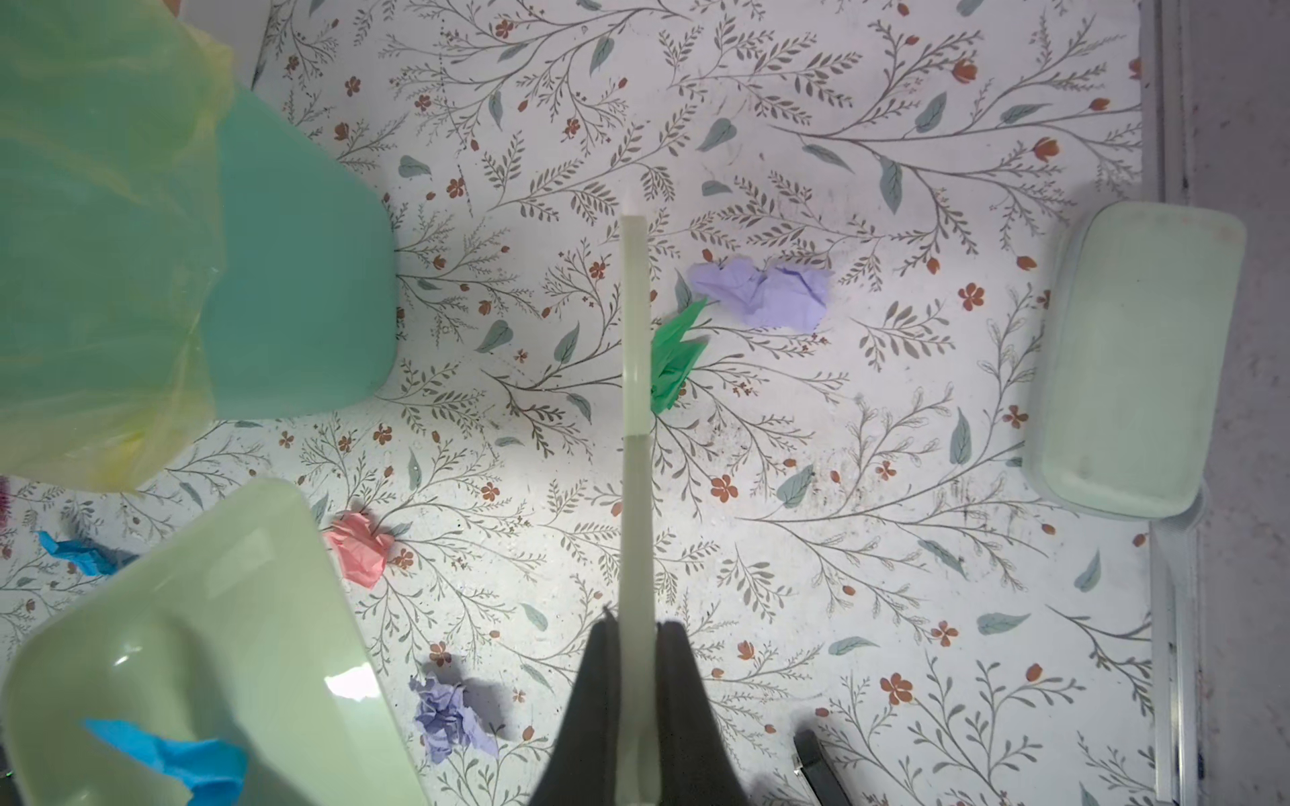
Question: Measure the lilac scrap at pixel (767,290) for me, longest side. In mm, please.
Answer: 95mm

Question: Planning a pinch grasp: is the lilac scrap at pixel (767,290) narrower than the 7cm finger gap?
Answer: Yes

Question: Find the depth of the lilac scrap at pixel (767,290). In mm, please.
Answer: 313mm

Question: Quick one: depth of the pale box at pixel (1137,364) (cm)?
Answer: 24.9cm

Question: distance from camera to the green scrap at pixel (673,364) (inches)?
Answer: 12.9in

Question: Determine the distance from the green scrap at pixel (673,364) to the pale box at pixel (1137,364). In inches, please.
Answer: 10.3in

